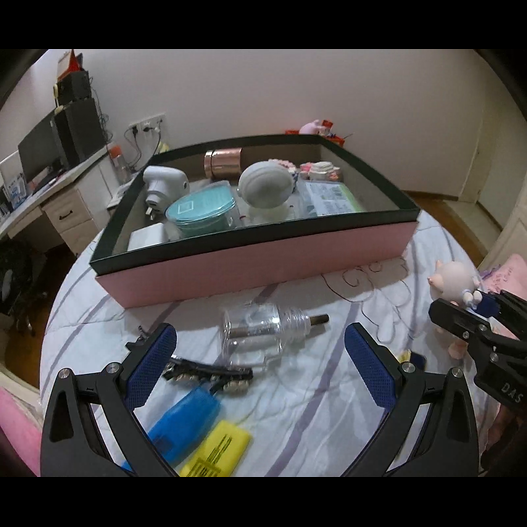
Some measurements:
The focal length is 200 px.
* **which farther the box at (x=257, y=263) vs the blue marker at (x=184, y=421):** box
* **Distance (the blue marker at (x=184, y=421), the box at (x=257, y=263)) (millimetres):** 112
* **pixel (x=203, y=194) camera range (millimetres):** 188
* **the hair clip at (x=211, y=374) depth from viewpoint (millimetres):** 109
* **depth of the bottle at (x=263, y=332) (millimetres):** 124
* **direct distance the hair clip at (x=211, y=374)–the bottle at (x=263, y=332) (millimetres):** 42
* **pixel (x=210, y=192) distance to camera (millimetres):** 189
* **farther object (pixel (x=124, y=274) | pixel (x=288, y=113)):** pixel (x=288, y=113)
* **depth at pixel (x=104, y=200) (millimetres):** 814
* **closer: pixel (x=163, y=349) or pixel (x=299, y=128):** pixel (x=163, y=349)
